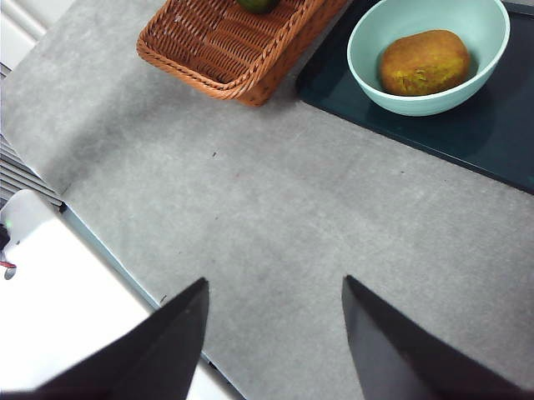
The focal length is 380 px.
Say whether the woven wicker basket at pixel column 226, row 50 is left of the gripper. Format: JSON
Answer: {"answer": true}
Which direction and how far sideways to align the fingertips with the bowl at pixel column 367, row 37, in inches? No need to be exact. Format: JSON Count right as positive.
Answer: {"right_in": 3}
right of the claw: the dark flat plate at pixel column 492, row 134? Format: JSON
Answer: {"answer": true}
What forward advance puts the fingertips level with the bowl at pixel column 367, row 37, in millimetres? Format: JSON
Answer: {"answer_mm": 259}
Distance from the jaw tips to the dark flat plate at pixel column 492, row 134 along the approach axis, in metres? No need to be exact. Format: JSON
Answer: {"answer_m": 0.20}
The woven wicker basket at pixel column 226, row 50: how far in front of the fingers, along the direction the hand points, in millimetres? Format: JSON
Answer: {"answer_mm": 385}
